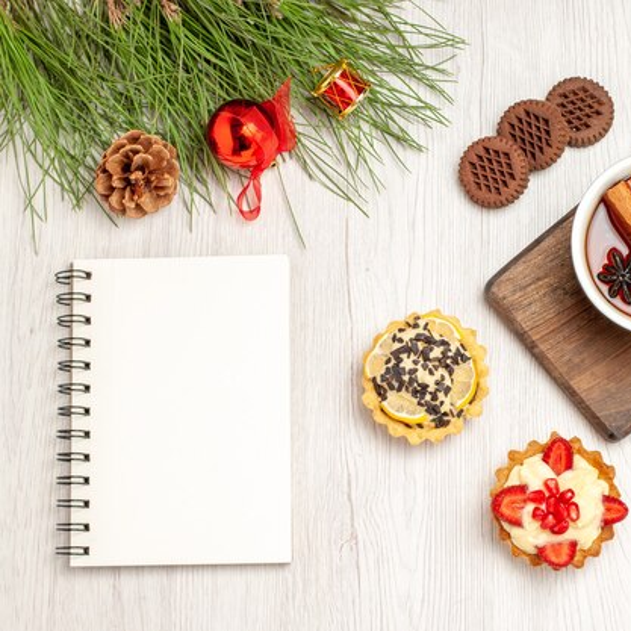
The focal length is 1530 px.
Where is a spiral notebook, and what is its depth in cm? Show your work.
Location: (174, 410)
Edge pixels: (174, 259), (174, 562)
Size in the image = 562 - 259 = 303 px
True size ≈ 20.3 cm
Depth = focal length × true size / size in the image = 1530 × 20.3 / 303 = 102.5 cm
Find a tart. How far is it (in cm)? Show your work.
Location: (556, 503)
Edge pixels: (509, 456), (601, 548)
Size in the image = √((601 - 509)² + (548 - 456)²) = 130 px
True size ≈ 8.4 cm
Depth = focal length × true size / size in the image = 1530 × 8.4 / 130 = 98.9 cm
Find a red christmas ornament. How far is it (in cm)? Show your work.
Location: (251, 139)
Edge pixels: (241, 215), (286, 79)
Size in the image = √((286 - 241)² + (215 - 79)²) = 143 px
True size ≈ 9.4 cm
Depth = focal length × true size / size in the image = 1530 × 9.4 / 143 = 100.6 cm
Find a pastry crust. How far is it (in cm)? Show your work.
Location: (539, 450)
Edge pixels: (534, 441), (583, 565)
Size in the image = √((583 - 534)² + (565 - 441)²) = 133 px
True size ≈ 8.8 cm
Depth = focal length × true size / size in the image = 1530 × 8.8 / 133 = 101.2 cm
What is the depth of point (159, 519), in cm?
101.2
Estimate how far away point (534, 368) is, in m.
1.030
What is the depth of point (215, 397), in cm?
102.2
